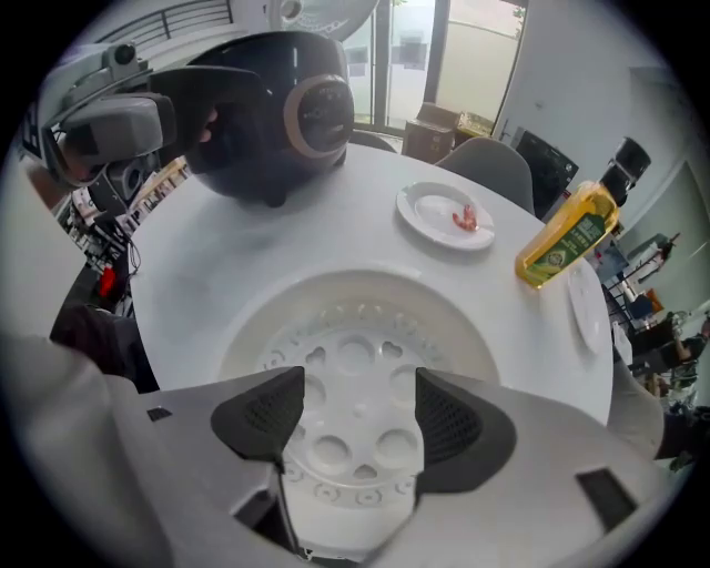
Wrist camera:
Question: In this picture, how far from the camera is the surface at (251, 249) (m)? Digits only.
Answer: 0.337

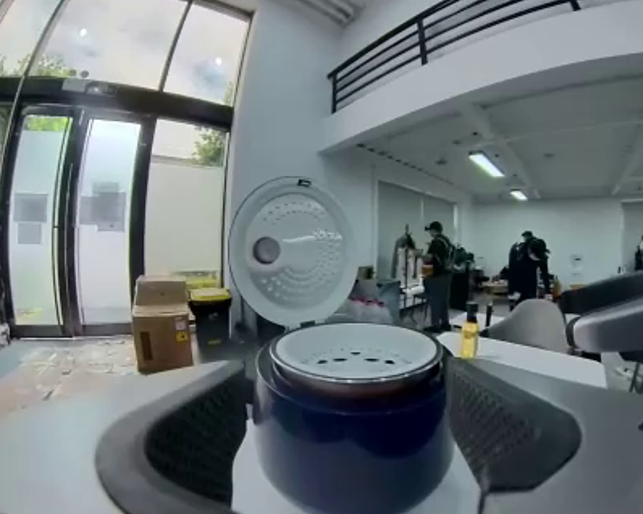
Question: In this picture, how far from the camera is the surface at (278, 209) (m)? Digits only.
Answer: 0.604

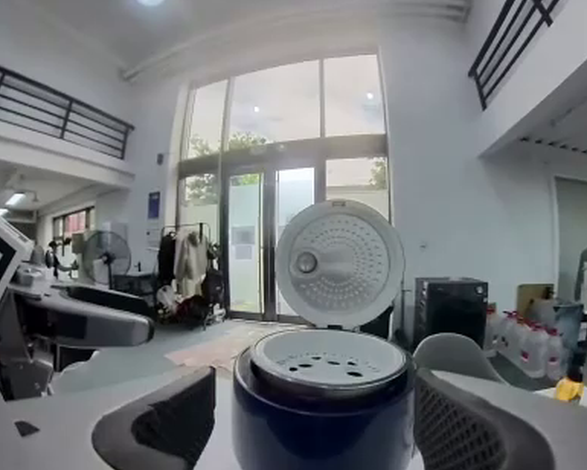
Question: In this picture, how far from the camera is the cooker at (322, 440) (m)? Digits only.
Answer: 0.250

